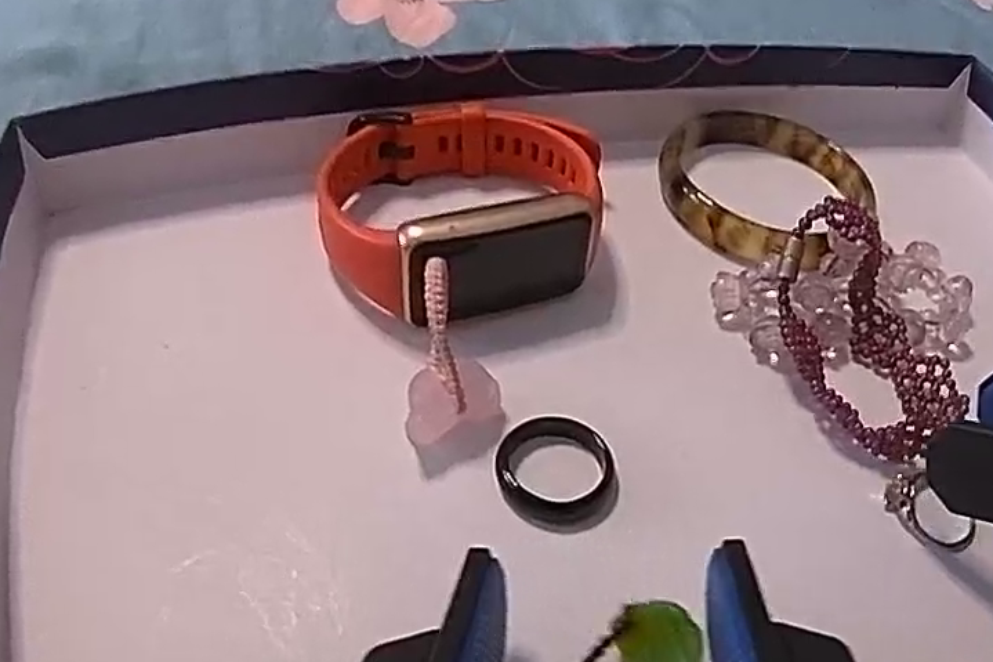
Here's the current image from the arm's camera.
- What would you say the width of the orange-strapped smartwatch is?
Options: 0.04 m | 0.06 m
- 0.06 m
- Range to the orange-strapped smartwatch?
Options: 0.79 m | 0.08 m | 0.37 m | 0.18 m
- 0.18 m
